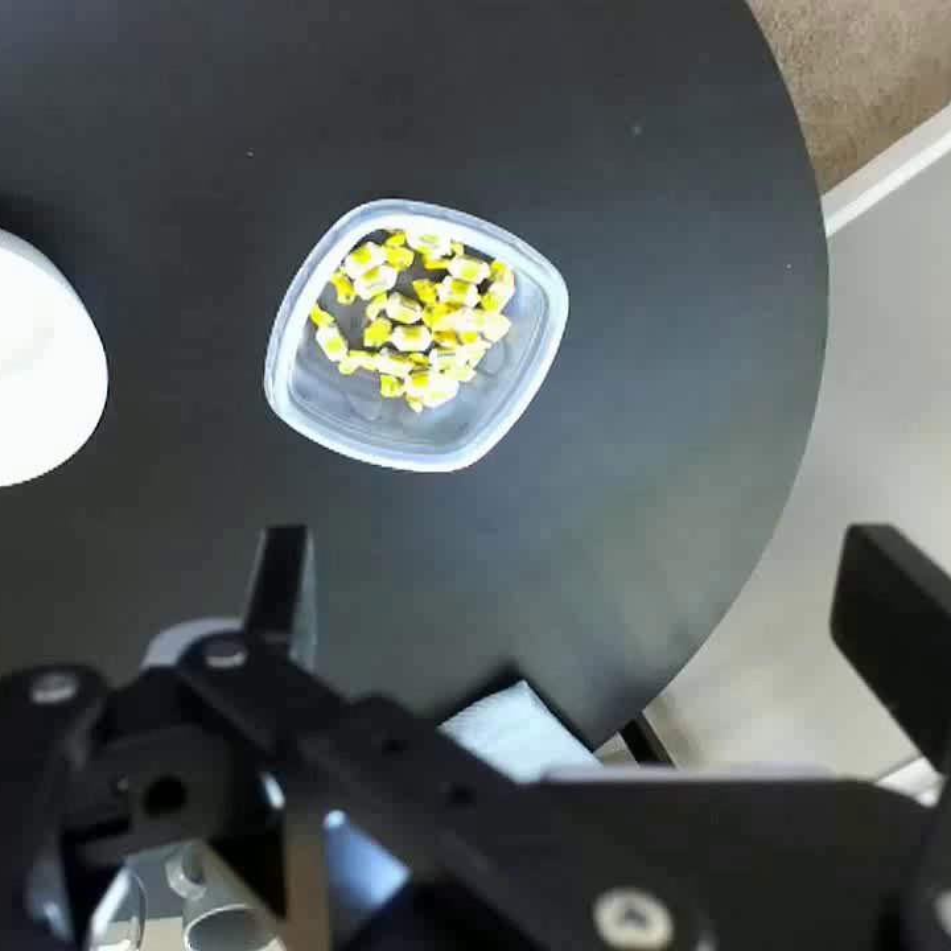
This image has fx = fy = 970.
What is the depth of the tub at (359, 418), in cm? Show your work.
True size ≈ 17.6 cm
Edges: (354, 459), (475, 216)
Size in the image = √((475 - 354)² + (459 - 216)²) = 271 px
Depth = focal length · true size / size in the image = 970 · 17.6 / 271 = 63.0 cm
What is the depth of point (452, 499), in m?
0.71
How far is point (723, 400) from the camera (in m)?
0.68
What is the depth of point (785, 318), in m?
0.65
